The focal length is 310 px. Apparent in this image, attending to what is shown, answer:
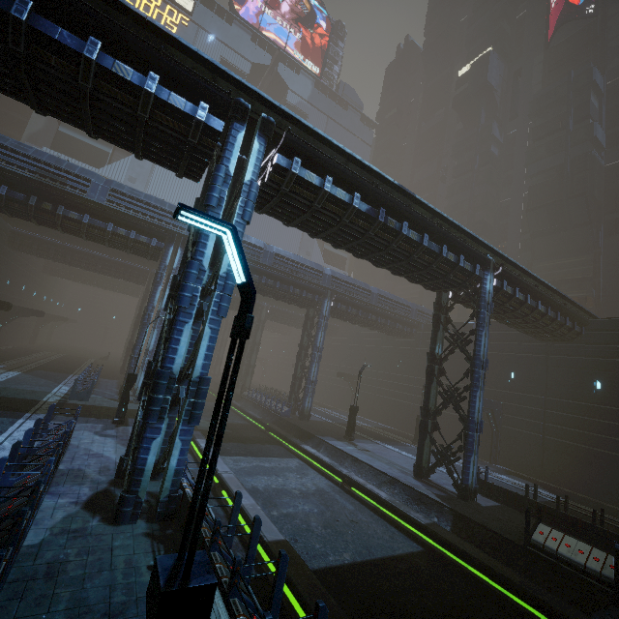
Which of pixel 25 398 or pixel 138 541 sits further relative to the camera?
pixel 25 398

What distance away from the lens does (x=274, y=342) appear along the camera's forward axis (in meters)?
66.6

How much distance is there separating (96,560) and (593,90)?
6049 cm

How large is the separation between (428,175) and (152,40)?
64.2 metres

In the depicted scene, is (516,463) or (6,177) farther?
(516,463)

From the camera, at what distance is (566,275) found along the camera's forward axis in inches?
1471

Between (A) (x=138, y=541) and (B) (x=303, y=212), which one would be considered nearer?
(A) (x=138, y=541)

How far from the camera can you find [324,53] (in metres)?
62.9

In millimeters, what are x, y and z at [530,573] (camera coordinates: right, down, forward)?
(7202, 8589, 10086)

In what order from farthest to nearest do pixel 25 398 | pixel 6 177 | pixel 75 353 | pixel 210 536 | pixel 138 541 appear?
pixel 75 353 > pixel 6 177 > pixel 25 398 > pixel 138 541 > pixel 210 536

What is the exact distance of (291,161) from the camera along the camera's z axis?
34.1 feet

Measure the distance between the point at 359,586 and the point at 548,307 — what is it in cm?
1907

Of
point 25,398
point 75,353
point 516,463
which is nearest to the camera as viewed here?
point 25,398

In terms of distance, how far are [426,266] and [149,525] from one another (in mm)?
13948

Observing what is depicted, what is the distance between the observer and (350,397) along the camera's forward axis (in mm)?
42031

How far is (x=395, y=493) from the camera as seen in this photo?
1504 centimetres

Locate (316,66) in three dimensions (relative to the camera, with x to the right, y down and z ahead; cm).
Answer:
(145, -4848, 6169)

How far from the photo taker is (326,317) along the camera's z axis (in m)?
28.9

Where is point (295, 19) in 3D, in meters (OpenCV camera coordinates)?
(-2.70, -55.86, 59.69)

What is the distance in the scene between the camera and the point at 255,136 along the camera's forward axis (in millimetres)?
9711

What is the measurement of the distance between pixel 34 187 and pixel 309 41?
6485 centimetres

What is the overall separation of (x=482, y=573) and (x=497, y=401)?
59.8 ft

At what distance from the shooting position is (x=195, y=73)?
28.6 feet
